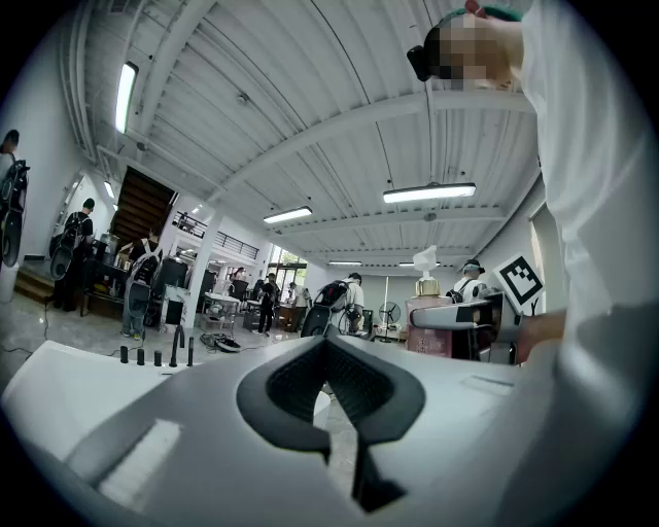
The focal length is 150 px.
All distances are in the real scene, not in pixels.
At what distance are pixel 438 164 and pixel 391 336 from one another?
5.454 metres

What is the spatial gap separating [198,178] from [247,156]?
4.770 feet

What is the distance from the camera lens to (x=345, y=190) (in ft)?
7.917

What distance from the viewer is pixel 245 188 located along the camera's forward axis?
8.776 feet

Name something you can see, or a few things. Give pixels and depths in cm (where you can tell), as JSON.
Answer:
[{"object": "tub", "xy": [61, 385]}, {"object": "bottle", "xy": [429, 342], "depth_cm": 16.9}]

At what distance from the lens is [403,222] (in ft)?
8.680

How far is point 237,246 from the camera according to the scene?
522.3 cm

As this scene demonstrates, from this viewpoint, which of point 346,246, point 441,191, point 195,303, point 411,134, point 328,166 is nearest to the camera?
point 411,134

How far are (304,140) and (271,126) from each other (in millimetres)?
481

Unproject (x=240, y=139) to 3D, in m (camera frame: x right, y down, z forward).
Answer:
(-1.155, -1.623, 1.595)

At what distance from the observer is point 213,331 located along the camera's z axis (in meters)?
2.821

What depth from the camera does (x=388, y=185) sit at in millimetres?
2121

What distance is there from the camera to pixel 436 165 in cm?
155.7

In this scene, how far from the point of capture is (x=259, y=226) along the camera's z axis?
4185 mm

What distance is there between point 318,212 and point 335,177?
3.578ft

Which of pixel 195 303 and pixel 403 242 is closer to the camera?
pixel 195 303

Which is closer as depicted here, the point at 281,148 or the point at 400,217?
the point at 281,148

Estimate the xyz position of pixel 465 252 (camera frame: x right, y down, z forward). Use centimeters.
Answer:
(387.1, -22.2, 346.8)
